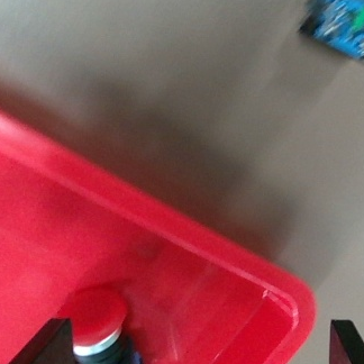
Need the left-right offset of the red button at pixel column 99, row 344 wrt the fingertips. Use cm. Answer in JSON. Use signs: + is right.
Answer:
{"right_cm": -6}
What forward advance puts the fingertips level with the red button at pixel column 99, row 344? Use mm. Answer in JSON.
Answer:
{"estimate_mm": 62}
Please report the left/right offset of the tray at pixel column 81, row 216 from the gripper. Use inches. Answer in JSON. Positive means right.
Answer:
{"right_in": -3}
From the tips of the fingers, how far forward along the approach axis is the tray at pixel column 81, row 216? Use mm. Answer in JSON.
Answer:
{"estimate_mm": 73}
